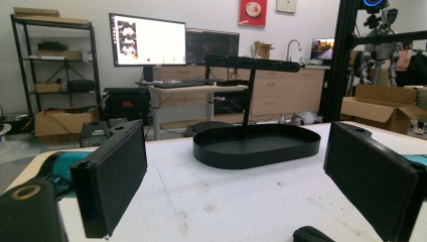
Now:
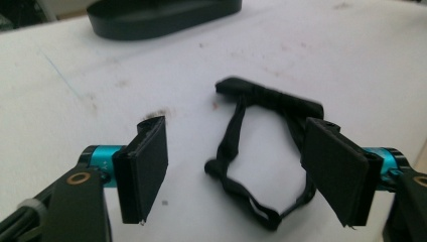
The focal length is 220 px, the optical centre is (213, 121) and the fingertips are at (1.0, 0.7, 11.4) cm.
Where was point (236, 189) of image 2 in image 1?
out of view
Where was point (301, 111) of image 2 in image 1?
out of view
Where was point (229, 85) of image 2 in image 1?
[307, 237]
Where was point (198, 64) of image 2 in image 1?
[276, 203]
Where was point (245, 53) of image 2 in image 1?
[322, 201]
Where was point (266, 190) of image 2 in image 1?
out of view
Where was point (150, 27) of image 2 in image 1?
[237, 160]
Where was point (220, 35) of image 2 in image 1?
[297, 176]
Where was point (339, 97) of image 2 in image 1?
out of view
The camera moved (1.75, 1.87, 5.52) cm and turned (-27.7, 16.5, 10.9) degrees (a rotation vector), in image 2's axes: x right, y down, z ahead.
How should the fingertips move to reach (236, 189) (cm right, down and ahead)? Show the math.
In image 1: out of view, so can't triangulate
Depth by eye ≈ 13.9 cm
Right of the camera = (x − centre x) × depth ÷ focal length = (236 − 213) × 13.9 ÷ 220 = 1.5 cm
Down from the camera = (y − centre y) × depth ÷ focal length = (189 − 121) × 13.9 ÷ 220 = 4.3 cm
From the fingertips = (right, down, depth) − fingertips = (1.5, 4.3, 13.9) − (1.0, 0.7, 11.4) = (0.5, 3.6, 2.5) cm
Between the fingers? no
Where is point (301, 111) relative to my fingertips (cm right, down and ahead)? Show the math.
In image 1: out of view, so can't triangulate
Depth by eye ≈ 19.0 cm
Right of the camera = (x − centre x) × depth ÷ focal length = (301 − 213) × 19.0 ÷ 220 = 7.6 cm
Down from the camera = (y − centre y) × depth ÷ focal length = (111 − 121) × 19.0 ÷ 220 = -0.9 cm
From the fingertips = (right, down, depth) − fingertips = (7.6, -0.9, 19.0) − (1.0, 0.7, 11.4) = (6.6, -1.6, 7.6) cm
Between the fingers? no
